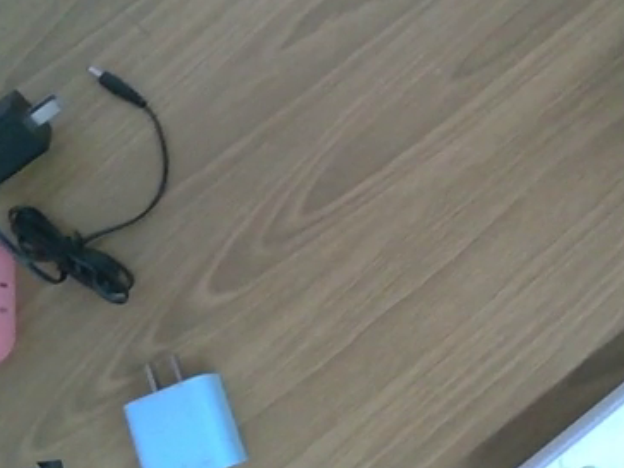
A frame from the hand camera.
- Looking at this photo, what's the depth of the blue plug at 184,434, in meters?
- Approximately 0.292 m.
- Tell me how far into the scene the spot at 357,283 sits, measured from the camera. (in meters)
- Approximately 0.316 m.
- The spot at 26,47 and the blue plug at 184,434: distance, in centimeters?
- Approximately 23.0 cm.
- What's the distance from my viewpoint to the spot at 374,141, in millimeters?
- Approximately 329 mm.
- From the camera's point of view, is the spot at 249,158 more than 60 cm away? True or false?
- False.
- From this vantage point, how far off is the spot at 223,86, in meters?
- Approximately 0.352 m.
